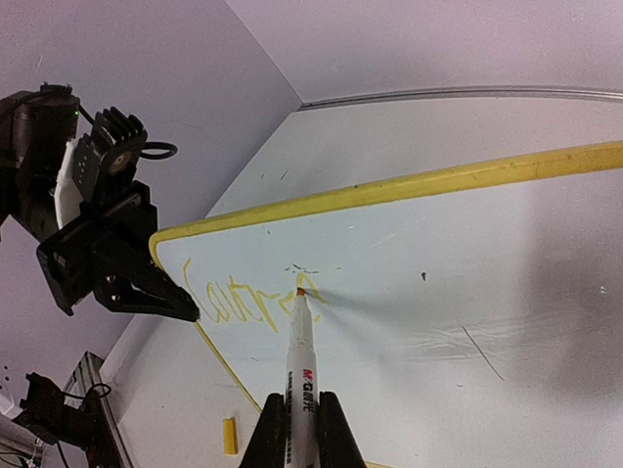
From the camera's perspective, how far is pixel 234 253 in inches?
5.99

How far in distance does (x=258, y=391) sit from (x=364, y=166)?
0.353 meters

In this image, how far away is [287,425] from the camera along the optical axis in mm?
80

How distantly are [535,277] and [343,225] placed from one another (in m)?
0.067

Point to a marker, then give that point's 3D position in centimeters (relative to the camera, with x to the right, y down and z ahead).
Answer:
(301,342), at (-0.3, 3.8, 11.4)

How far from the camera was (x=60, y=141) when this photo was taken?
7.96 inches

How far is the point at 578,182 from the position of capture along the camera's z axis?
0.070 meters

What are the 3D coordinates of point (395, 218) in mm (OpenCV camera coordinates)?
(27, -5, 104)

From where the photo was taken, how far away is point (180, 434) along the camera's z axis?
35.0cm

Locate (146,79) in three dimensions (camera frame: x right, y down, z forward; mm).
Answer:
(-320, -301, 554)

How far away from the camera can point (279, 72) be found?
2.463 ft

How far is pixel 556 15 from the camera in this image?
299 mm

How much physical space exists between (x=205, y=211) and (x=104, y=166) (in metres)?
0.558

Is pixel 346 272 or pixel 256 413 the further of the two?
pixel 256 413

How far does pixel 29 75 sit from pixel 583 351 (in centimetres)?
74.4

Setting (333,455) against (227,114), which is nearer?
(333,455)

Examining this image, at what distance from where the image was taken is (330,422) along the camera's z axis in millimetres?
76

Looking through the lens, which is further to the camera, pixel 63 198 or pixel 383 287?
pixel 63 198
